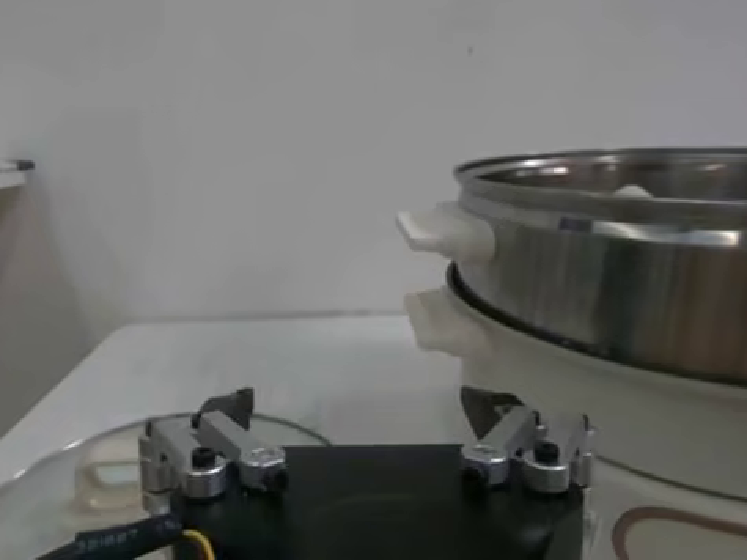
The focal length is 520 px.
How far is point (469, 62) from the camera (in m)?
0.593
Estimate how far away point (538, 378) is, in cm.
26.5
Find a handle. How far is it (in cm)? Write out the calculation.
Location: (444, 232)
Endpoints: (401, 232), (493, 232)
Apparent span = 493 - 401 = 92 px
Real span: about 5.0 cm
Depth = focal length * real span / apparent span = 520 * 5.0 / 92 = 28.3 cm
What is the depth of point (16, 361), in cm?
72.4
